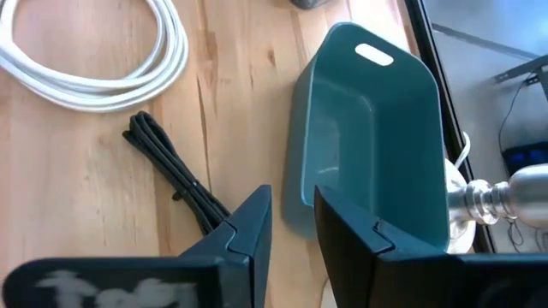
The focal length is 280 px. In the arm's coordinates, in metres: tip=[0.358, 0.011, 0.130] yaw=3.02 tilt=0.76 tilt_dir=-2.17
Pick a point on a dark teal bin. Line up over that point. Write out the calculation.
Dark teal bin: at (366, 144)
Where the gripper would land: (216, 221)
Error right in the picture ≈ 0.175 m
Error up in the picture ≈ 0.094 m
Picture right, in the arm's axes = (cos(yaw), sin(yaw)) = (cos(3.02), sin(3.02)) = (-0.993, 0.121)
Picture up, in the arm's axes = (-sin(yaw), cos(yaw)) = (-0.121, -0.993)
Move = error right · picture right + error up · picture up = 0.175 · (-0.993, 0.121) + 0.094 · (-0.121, -0.993) = (-0.185, -0.072) m
Target = tip + move = (0.358, 0.011) + (-0.185, -0.072) = (0.173, -0.061) m
Length of the move = √((-0.185)² + (-0.072)²) = 0.199 m
Already lined up (within 0.02 m)? 0.199 ≥ 0.02, so no
